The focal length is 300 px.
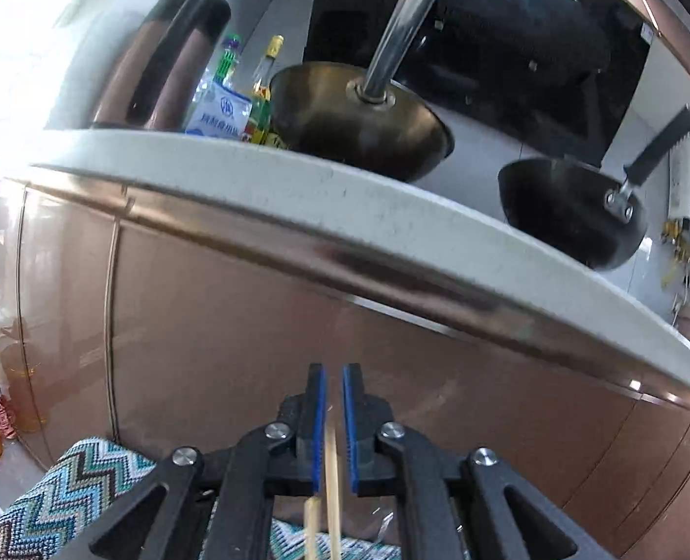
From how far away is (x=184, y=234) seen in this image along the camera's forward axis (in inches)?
8.20

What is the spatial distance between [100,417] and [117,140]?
0.327 metres

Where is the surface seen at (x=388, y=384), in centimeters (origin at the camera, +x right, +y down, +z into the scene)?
(3.3, 7.7, 21.1)

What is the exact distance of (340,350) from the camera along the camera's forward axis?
0.210 metres

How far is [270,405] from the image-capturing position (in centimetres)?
22.4

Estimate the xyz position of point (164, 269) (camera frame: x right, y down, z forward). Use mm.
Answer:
(-147, -10, 215)

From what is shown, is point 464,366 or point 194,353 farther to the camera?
point 194,353

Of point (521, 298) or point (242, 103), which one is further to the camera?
point (242, 103)

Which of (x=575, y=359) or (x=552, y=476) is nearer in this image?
(x=575, y=359)

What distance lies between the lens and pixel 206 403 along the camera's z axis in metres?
0.231

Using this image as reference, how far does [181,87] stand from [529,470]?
0.610m

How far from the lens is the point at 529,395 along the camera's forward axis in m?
0.203

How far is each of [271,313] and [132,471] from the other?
257 millimetres

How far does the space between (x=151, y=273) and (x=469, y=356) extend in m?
0.263

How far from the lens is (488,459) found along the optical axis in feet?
0.196

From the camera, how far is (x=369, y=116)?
35.7cm

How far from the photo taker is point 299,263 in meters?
0.203

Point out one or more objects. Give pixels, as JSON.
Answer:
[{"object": "zigzag cloth", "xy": [69, 492]}]
